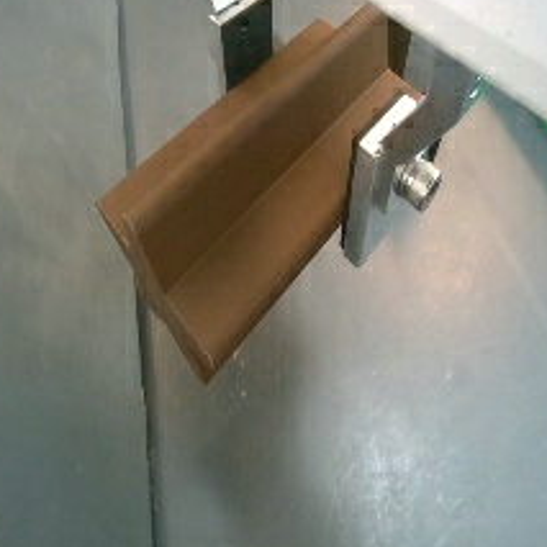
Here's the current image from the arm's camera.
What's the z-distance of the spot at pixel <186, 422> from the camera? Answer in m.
About 0.225 metres.

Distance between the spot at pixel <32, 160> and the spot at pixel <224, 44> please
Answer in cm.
That's roughly 15.8 centimetres.

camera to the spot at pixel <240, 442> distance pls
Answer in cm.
22.1 centimetres, roughly.

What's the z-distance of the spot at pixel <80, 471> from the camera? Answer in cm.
Depth: 18.2 centimetres.

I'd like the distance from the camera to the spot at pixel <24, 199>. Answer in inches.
Roughly 8.6 inches.

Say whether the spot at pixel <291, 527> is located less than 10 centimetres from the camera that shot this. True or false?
false

